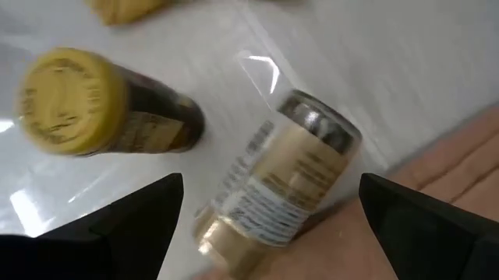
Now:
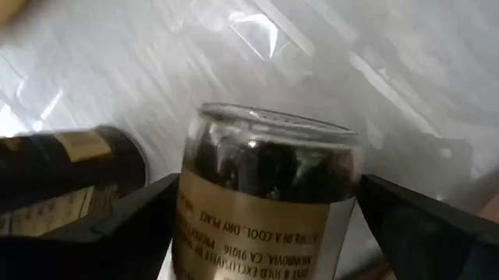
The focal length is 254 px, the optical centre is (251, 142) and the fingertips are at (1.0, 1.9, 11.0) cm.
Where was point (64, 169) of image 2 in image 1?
[174, 105]
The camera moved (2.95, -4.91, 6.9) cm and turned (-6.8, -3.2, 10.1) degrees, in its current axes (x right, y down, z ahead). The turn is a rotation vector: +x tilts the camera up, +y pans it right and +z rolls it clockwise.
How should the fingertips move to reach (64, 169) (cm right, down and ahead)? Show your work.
In image 1: (174, 105)
Lens distortion: small
Corrected for the turn = (174, 105) rotated by (6.8, 3.2, -10.1) degrees = (180, 88)
Parallax in x = 180 - 64 = 116 px
Pixels from centre = 180 - 251 = -71 px
Depth = (focal length * move right - pixels from centre * move ahead) / parallax = (254 * 2.95 - (-71) * 6.9) / 116 = (749.3 - (-489.9)) / 116 = 1239.2 / 116 = 10.7 cm
Right of the camera = (x - centre x) * depth / focal length = (64 - 251) * 10.7 / 254 = -7.9 cm
Down from the camera = (y - centre y) * depth / focal length = (169 - 142) * 10.7 / 254 = 1.1 cm
Offset = (right, down, depth) - fingertips = (-7.9, 1.1, 10.7) - (1.0, 1.9, 11.0) = (-8.9, -0.8, -0.3) cm
Would closing now pinch that exact spot? no
